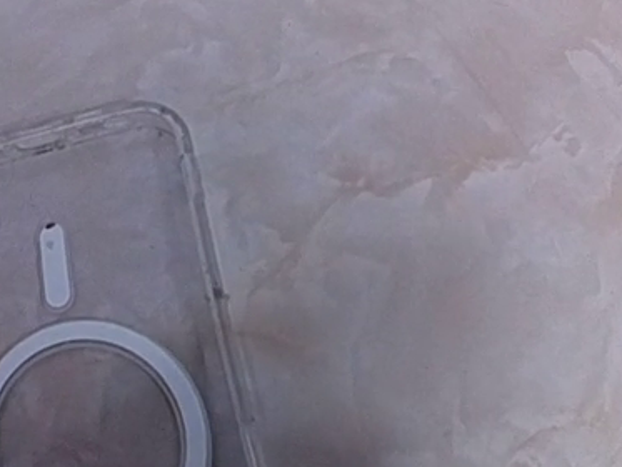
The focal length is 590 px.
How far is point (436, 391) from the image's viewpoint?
12.4 centimetres

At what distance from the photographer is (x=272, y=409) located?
121mm

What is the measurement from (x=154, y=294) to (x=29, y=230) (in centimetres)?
3.7

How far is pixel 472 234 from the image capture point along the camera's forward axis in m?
0.139

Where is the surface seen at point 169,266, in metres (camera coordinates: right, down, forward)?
(-0.032, 0.007, 0.131)

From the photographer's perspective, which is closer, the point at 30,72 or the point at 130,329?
the point at 130,329

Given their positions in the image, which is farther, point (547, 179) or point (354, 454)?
point (547, 179)

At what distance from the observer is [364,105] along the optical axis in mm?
151

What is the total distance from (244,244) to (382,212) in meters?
0.033

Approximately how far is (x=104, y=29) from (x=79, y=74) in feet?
0.056

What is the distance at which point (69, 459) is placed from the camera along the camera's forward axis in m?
0.114

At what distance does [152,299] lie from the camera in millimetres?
128

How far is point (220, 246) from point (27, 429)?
2.41 inches

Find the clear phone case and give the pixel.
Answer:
[74,392]

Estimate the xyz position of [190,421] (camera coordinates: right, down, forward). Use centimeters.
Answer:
(-2.5, 3.9, 11.8)

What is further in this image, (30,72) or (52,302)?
(30,72)

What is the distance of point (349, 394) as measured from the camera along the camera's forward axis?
12.3 centimetres

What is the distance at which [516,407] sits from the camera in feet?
0.404
